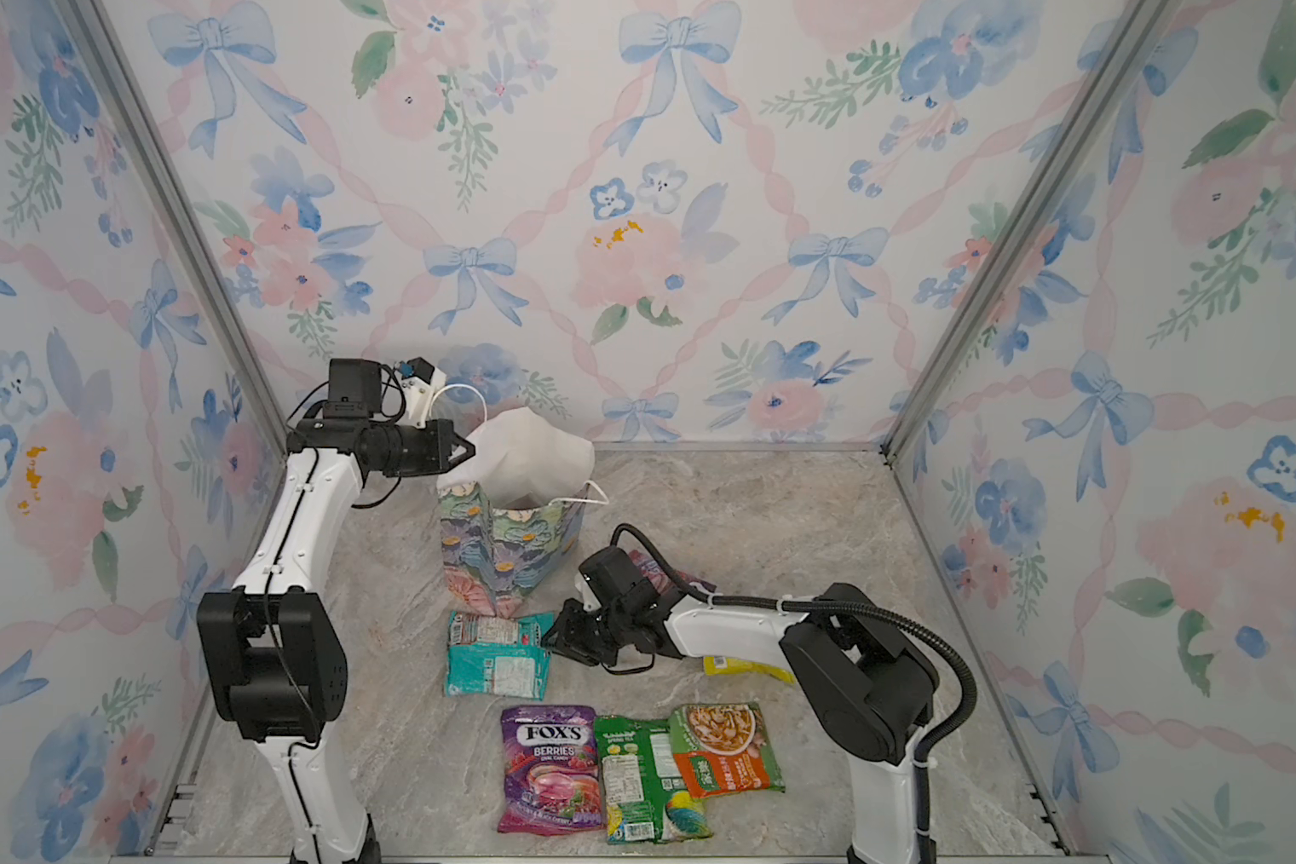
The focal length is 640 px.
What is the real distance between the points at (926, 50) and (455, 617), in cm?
95.8
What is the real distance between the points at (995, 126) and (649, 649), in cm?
82.0
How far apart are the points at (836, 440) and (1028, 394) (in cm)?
36.2
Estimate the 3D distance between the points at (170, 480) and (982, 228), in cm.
123.2
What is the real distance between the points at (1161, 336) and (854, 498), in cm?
49.6
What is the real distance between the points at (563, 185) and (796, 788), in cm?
88.5
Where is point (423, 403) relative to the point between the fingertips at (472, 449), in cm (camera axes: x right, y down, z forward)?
-5.1, -5.0, -8.2
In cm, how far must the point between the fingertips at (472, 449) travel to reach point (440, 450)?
11.2
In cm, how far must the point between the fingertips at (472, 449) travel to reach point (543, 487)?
18.4
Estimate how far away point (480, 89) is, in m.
0.81
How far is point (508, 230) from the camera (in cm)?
94.9
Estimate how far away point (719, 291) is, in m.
1.02
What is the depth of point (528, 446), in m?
0.92
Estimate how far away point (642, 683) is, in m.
0.93
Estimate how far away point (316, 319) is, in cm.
105.6
